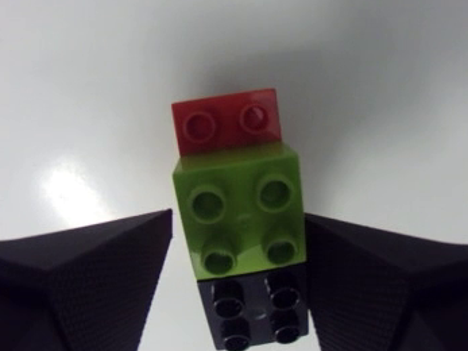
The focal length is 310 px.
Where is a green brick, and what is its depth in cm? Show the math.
Location: (236, 184)
Endpoints: (182, 220), (300, 202)
Span in the image = √((300 - 182)² + (220 - 202)²) = 119 px
Actual span ≈ 3.6 cm
Distance from the camera = focal length · actual span / span in the image = 310 · 3.6 / 119 = 9.4 cm
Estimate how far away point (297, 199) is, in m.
0.09
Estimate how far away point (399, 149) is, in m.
0.16
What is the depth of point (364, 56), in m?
0.15
